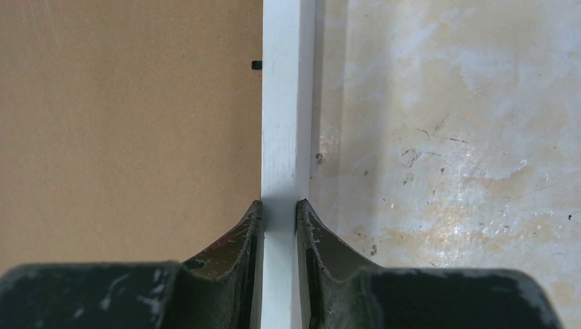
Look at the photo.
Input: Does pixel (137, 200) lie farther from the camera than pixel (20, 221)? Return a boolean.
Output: false
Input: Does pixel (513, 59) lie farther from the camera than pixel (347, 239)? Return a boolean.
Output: false
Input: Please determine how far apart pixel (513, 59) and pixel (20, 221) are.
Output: I'd say 0.316 metres.
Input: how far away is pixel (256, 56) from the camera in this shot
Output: 0.146 metres.
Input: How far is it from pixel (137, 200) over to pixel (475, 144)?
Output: Straight line: 0.185 metres.
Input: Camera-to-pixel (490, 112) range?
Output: I'd estimate 0.131 metres.
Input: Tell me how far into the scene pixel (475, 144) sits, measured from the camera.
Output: Somewhere near 0.135 metres.
